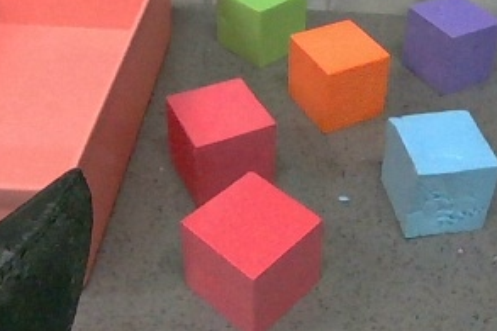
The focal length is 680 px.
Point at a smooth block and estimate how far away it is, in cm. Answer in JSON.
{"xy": [251, 241], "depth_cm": 37.8}
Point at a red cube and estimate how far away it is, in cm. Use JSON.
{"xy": [223, 131], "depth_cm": 45.6}
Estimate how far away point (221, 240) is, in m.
0.377
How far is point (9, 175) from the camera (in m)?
0.494
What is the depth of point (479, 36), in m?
0.587
